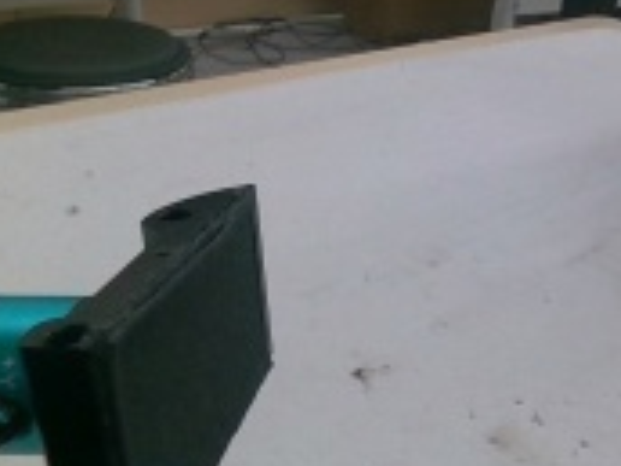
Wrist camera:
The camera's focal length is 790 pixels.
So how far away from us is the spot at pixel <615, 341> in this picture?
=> 273 mm
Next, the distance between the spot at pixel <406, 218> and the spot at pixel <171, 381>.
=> 280 mm
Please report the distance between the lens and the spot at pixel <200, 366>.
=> 86 mm
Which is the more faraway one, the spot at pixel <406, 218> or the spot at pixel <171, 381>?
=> the spot at pixel <406, 218>
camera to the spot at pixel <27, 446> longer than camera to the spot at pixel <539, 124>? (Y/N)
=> N
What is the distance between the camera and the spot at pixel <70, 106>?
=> 457 mm
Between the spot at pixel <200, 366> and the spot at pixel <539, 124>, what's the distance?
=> 412 mm
